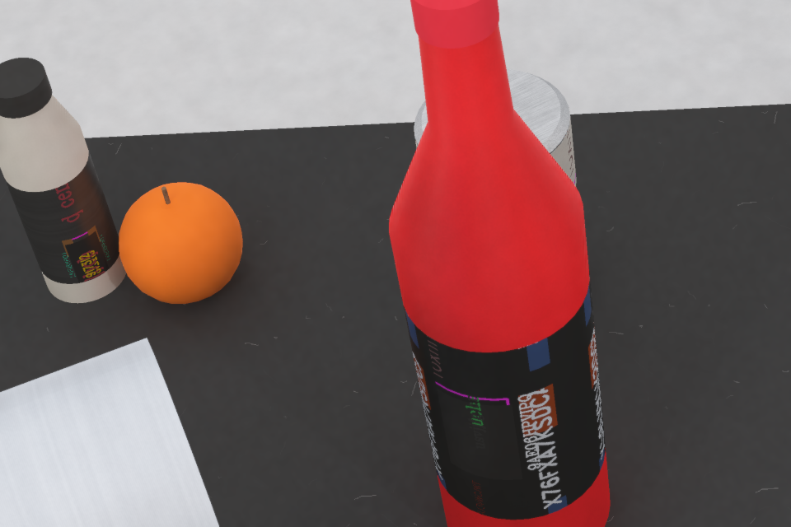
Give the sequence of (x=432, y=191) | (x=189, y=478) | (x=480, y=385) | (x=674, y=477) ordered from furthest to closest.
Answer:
(x=674, y=477), (x=480, y=385), (x=432, y=191), (x=189, y=478)

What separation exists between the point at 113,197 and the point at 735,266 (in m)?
0.34

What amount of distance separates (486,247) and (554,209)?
31mm

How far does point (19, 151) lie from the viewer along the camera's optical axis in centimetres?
91.7

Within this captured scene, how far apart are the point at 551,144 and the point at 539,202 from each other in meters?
0.17

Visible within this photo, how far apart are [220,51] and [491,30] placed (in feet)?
5.24

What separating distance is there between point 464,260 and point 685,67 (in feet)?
4.71

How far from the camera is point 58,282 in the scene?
3.218 feet

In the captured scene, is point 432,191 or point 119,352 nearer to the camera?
point 119,352

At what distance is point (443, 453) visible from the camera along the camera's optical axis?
2.615 ft

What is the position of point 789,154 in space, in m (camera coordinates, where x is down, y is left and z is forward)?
(-0.058, -0.209, 0.994)

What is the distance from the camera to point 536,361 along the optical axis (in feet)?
2.41

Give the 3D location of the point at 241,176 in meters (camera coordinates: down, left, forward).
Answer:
(-0.048, 0.085, 1.041)

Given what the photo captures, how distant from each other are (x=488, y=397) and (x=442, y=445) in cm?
5.3

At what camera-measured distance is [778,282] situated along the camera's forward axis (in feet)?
3.06

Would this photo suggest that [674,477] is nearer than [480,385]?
No

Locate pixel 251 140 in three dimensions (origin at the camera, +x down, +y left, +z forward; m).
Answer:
(-0.070, 0.081, 1.061)

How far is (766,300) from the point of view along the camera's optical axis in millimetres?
926

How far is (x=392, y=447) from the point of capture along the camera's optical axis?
0.89m

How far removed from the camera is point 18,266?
101.6cm

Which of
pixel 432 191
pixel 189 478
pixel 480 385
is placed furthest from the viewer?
pixel 480 385

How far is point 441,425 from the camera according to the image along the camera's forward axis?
2.561ft
